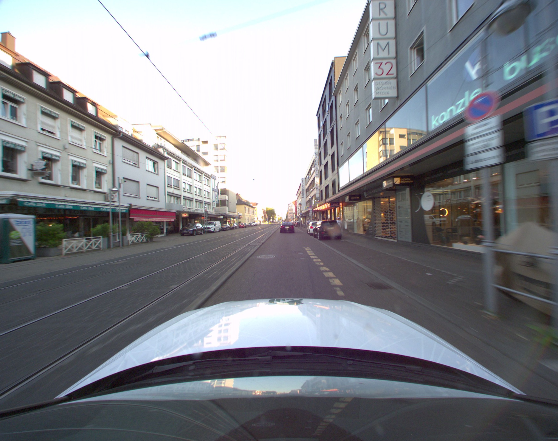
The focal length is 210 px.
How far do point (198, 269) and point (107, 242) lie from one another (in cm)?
1340

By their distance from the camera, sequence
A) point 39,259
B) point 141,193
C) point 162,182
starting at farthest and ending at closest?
point 162,182, point 141,193, point 39,259

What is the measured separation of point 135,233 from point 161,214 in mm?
6078

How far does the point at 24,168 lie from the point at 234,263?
54.2 feet

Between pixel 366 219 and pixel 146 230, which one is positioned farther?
pixel 366 219

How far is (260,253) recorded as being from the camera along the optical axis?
9.95m

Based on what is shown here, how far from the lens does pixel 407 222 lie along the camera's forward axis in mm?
11193

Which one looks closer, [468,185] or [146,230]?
[468,185]

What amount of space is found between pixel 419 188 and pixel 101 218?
25426mm

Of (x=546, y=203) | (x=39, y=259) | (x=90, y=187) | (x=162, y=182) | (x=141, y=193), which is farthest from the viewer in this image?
(x=162, y=182)

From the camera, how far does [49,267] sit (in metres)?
8.54

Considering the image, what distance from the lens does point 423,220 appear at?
10614 mm

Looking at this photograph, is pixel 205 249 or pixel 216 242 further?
pixel 216 242

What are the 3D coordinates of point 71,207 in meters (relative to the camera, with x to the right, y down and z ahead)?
(-14.58, -0.83, 14.41)

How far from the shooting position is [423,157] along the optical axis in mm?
7251

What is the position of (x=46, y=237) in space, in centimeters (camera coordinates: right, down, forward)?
(-1314, 102, 1160)

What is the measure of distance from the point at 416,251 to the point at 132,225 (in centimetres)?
2595

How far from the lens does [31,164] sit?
1358 cm

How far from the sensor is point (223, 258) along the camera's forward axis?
27.6ft

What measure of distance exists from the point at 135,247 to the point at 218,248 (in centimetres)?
828

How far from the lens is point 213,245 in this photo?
44.9ft

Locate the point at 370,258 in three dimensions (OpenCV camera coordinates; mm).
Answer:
(3411, 1499, 8140)

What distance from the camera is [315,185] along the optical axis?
1773 inches
